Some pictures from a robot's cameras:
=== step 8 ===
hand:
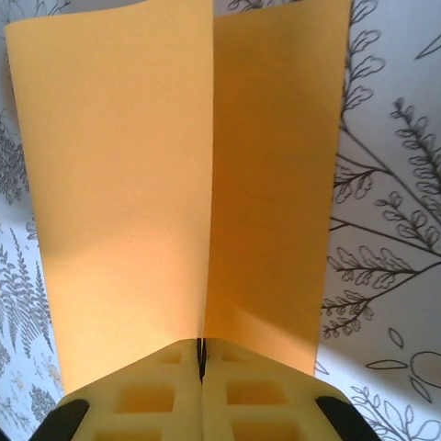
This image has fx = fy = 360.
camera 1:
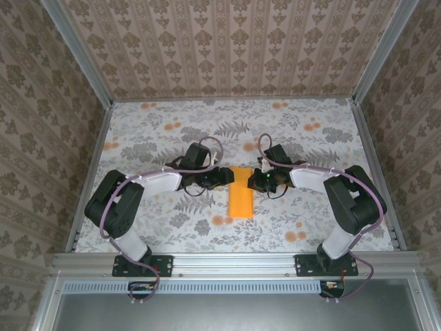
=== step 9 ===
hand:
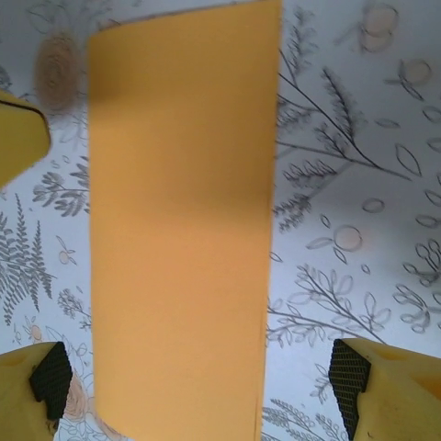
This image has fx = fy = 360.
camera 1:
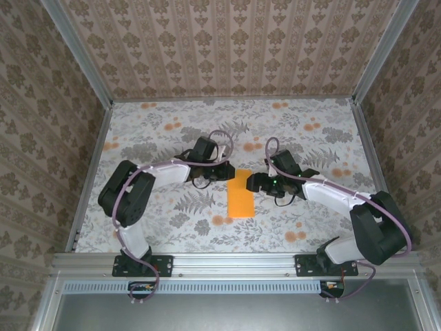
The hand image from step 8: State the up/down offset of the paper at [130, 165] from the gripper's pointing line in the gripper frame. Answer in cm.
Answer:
up by 4.1
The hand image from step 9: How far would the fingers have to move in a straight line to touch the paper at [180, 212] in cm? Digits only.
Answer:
7.9
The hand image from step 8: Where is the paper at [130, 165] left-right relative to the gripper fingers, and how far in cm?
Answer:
left by 2.1
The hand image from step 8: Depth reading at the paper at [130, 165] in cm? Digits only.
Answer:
10.8
